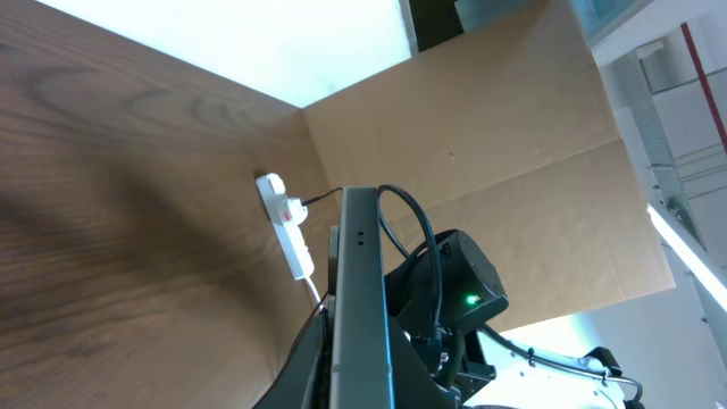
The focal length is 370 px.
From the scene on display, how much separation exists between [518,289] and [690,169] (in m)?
2.85

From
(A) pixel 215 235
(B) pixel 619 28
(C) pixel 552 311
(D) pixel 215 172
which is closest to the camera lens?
(A) pixel 215 235

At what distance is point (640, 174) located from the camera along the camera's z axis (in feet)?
10.61

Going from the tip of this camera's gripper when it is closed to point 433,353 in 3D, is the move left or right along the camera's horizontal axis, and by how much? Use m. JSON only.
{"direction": "right", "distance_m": 0.050}

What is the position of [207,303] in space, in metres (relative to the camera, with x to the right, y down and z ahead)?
(-0.199, 0.123, 0.458)

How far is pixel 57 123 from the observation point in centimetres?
35.1

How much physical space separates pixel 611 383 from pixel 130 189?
1.825 ft

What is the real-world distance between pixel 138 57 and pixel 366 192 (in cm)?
51.5

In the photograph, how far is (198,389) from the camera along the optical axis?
15.74 inches

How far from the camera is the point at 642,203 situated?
3.066 ft

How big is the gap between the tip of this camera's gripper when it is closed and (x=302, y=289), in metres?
0.65

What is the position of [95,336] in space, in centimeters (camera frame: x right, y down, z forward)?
(-23.5, 11.5, 31.7)

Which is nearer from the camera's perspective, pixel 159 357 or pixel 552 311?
pixel 159 357

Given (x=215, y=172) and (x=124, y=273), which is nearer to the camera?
(x=124, y=273)

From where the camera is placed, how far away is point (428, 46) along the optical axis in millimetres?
1001

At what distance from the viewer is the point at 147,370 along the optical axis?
350mm

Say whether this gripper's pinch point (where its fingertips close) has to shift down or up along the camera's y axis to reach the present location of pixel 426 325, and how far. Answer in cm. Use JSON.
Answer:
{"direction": "down", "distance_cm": 5.1}

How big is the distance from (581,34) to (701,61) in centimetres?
277.9

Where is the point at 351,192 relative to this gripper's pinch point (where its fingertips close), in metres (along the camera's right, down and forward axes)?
(-0.004, -0.038, 0.033)

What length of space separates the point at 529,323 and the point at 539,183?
388 mm

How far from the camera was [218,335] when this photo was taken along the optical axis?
0.46 m

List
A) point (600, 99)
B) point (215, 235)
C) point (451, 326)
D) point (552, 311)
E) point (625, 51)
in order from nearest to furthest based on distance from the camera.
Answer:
point (451, 326) → point (215, 235) → point (600, 99) → point (552, 311) → point (625, 51)

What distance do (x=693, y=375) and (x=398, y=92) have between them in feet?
12.43

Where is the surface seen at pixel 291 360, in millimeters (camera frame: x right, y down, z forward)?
(-14, 30, 71)

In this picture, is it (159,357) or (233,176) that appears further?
(233,176)

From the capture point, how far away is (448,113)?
1.01 meters

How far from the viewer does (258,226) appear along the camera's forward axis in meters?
0.64
